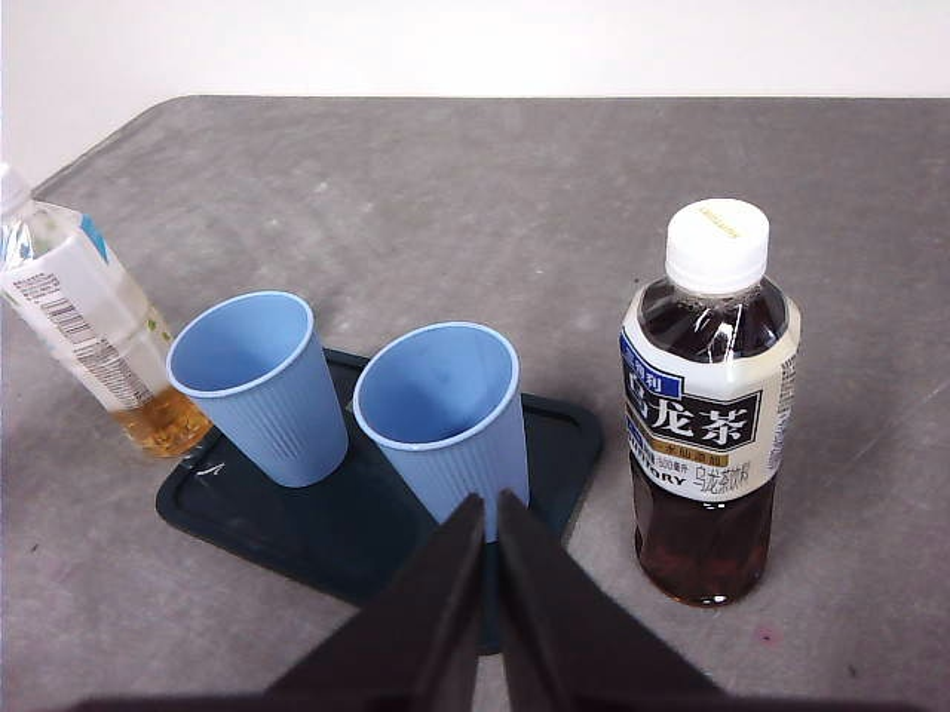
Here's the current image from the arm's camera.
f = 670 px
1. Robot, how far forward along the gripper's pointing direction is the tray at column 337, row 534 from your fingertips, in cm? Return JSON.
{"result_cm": 22.6}
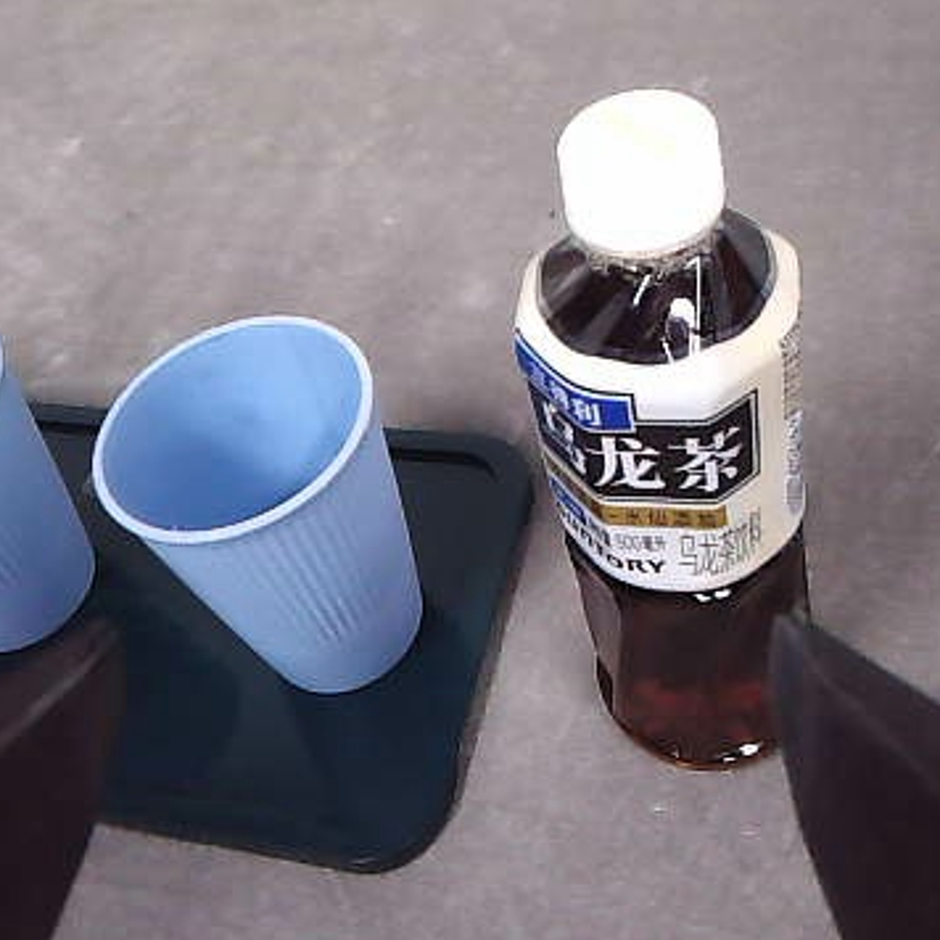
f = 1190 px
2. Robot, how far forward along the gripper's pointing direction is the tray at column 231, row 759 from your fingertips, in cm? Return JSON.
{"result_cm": 20.5}
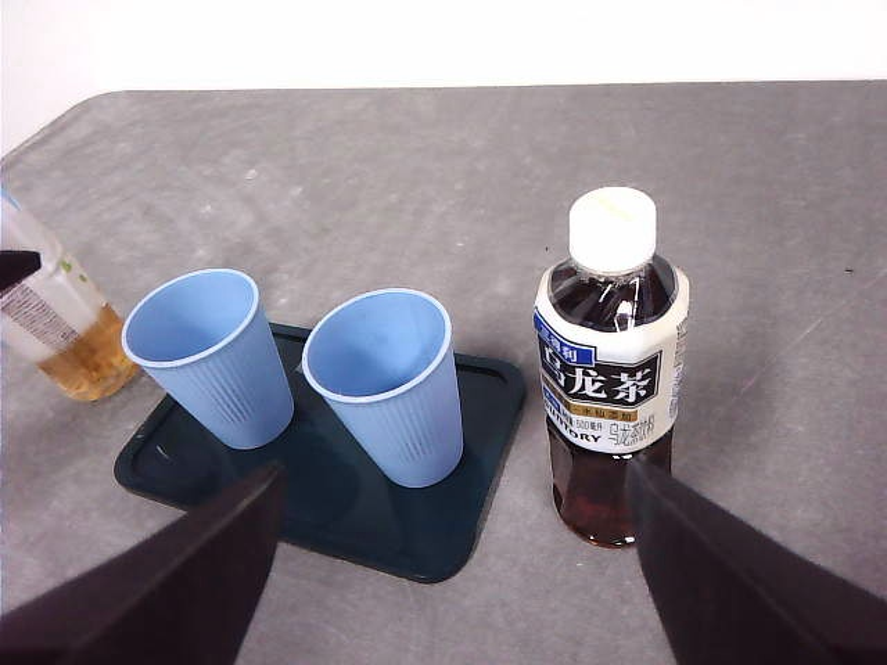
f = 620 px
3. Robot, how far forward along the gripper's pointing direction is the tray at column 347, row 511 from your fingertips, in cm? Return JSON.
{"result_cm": 21.4}
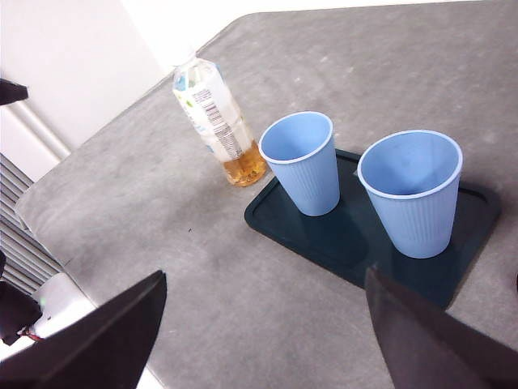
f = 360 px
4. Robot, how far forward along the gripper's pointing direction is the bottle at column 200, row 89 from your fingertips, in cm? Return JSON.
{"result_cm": 32.2}
